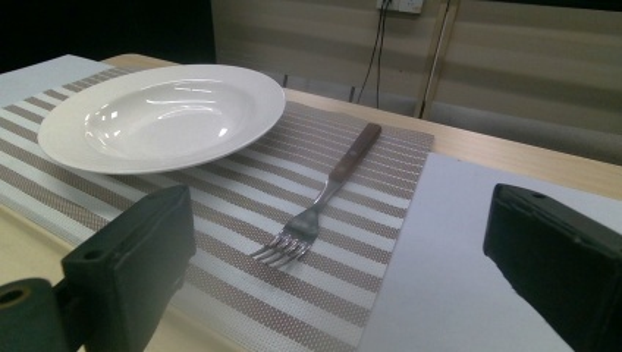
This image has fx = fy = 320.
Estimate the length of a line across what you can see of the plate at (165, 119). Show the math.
Actual span ≈ 19.9 cm
Edge pixels: (39, 137), (283, 102)
Apparent span = √((283 - 39)² + (137 - 102)²) = 246 px
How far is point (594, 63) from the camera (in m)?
1.07
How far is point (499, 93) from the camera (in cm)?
123.6
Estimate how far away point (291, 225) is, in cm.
22.5
